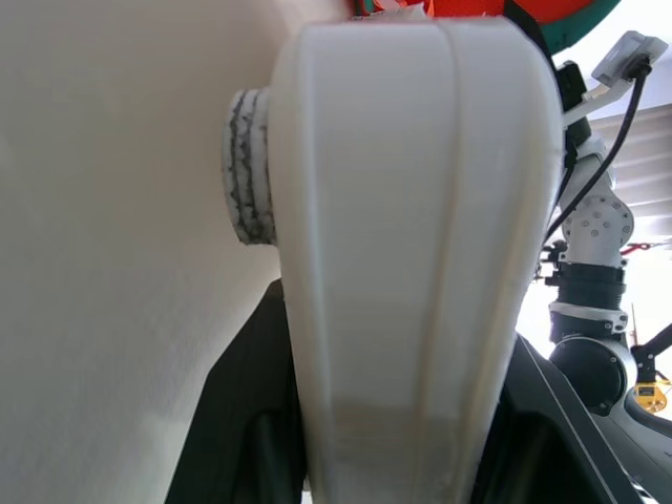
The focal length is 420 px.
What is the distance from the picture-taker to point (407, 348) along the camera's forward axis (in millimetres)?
53

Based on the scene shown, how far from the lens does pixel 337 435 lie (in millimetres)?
58

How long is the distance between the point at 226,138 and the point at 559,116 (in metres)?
0.044

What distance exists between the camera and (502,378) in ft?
0.181

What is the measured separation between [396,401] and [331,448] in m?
0.013

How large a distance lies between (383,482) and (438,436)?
13 millimetres

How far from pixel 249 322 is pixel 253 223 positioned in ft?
0.060

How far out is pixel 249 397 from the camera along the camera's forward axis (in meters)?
0.055

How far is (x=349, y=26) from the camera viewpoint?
53 mm

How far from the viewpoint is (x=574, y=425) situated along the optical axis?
0.056 meters

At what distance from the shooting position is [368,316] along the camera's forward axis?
0.052m

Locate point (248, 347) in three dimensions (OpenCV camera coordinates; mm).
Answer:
(-13, 14, 63)

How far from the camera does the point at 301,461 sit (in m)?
0.061

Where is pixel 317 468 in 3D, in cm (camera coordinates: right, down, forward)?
(-0.3, 3.3, 6.3)

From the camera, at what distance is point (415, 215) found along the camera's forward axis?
0.166ft

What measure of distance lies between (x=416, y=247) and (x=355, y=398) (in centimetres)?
2.2

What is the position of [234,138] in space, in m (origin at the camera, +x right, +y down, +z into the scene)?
(-0.014, -0.016, 0.057)
